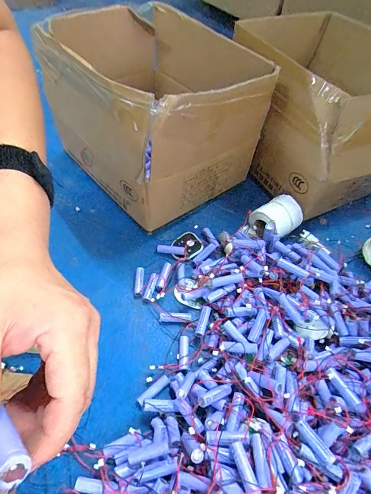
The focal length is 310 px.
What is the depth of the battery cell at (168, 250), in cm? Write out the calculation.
Edges: (156, 249), (184, 251)
Actual span ≈ 5.2 cm
Span in the image = √((184 - 156)² + (251 - 249)²) = 28 px
Depth = focal length × actual span / span in the image = 310 × 5.2 / 28 = 57.6 cm
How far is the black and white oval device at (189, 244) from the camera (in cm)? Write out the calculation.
Edges: (173, 257), (198, 237)
Actual span ≈ 6.0 cm
Span in the image = √((198 - 173)² + (257 - 237)²) = 32 px
Depth = focal length × actual span / span in the image = 310 × 6.0 / 32 = 58.1 cm
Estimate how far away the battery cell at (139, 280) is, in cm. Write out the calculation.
Edges: (140, 267), (137, 297)
Actual span ≈ 5.1 cm
Span in the image = √((140 - 137)² + (297 - 267)²) = 30 px
Depth = focal length × actual span / span in the image = 310 × 5.1 / 30 = 52.7 cm
